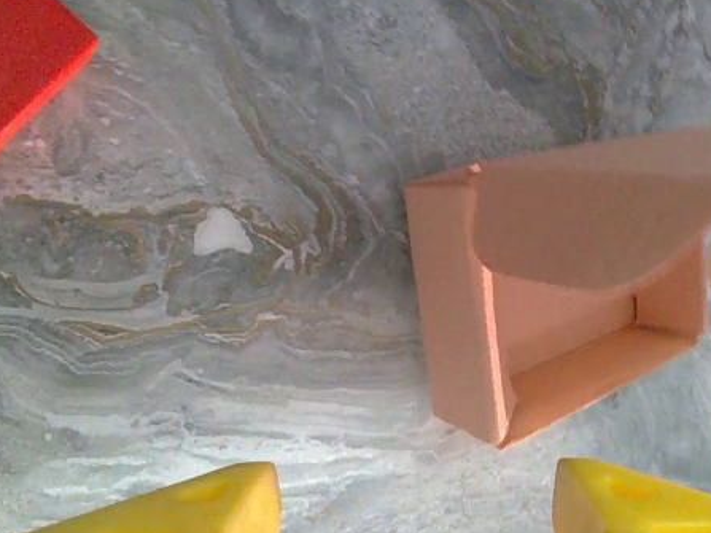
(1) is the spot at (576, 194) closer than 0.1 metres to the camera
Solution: No
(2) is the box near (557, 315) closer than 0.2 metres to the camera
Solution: No
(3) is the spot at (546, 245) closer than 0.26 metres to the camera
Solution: Yes
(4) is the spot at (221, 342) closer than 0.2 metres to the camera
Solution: No
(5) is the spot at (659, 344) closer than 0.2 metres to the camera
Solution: No
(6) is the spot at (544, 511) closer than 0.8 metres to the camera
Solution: Yes
